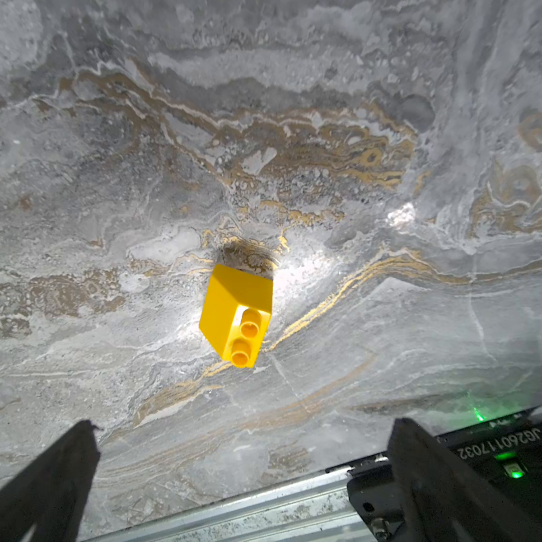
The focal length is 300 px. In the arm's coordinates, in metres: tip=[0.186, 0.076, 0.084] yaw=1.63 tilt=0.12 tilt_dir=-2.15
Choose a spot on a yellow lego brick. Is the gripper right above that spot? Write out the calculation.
Yellow lego brick: pixel (239, 301)
Spot straight below the gripper: (260, 341)
Gap right in the picture ≈ -0.010 m
Gap up in the picture ≈ 0.018 m
Picture right, in the arm's axes = (cos(yaw), sin(yaw)) = (cos(1.63), sin(1.63)) = (-0.059, 0.998)
Picture up, in the arm's axes = (-sin(yaw), cos(yaw)) = (-0.998, -0.059)
Move = gap right * picture right + gap up * picture up = -0.010 * (-0.059, 0.998) + 0.018 * (-0.998, -0.059) = (-0.017, -0.011) m
Goal = tip + move = (0.186, 0.076) + (-0.017, -0.011) = (0.169, 0.065) m
Distance to move = sqrt((-0.017)^2 + (-0.011)^2) = 0.02025 m
Lined up (within 0.02 m)? 0.02025 >= 0.02, so no
